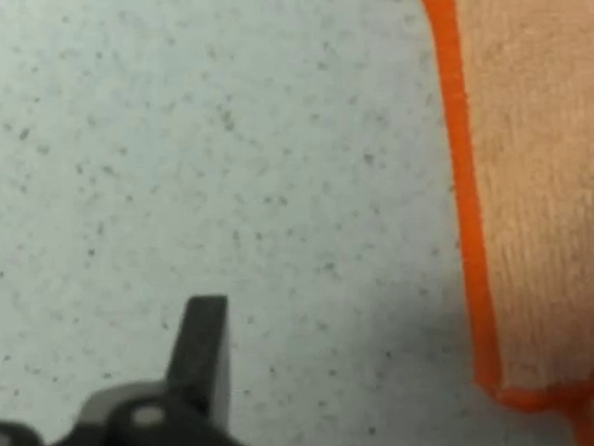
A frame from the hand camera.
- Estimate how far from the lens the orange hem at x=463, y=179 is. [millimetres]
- 199 mm
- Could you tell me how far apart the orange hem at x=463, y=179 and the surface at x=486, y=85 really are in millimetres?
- 21 mm
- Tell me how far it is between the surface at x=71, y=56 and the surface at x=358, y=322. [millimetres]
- 91 mm
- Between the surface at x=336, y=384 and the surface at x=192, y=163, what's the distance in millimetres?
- 63 mm
